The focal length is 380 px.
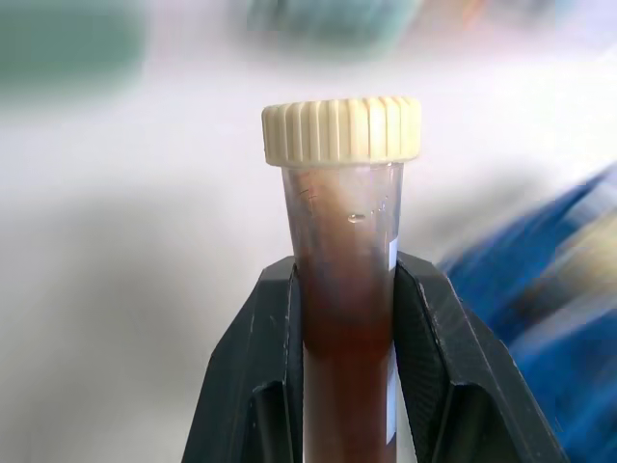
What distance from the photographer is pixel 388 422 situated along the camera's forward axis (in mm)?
92

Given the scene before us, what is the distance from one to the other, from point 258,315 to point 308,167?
2.9 centimetres

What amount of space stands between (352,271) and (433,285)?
0.016m

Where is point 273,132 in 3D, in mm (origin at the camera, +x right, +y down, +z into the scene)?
(-7, -20, 75)

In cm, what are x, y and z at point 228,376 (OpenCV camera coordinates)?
(-1.3, 2.3, 6.1)

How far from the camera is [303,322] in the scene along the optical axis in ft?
0.281

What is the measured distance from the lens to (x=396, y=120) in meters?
0.072

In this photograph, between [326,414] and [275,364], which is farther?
[326,414]

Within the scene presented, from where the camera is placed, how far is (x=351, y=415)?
0.087 metres

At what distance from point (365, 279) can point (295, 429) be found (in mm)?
31

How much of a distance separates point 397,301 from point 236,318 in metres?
0.036

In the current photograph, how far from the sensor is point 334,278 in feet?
0.256

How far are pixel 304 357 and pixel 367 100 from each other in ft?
0.190

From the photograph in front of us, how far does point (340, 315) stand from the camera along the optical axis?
0.262ft

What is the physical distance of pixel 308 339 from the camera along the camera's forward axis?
8.6 cm

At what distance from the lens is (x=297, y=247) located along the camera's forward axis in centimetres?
8.3

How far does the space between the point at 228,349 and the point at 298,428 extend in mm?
18

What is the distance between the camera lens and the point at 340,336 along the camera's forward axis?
0.081m

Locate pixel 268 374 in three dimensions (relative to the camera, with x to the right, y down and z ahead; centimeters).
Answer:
(-0.7, 2.3, 6.0)
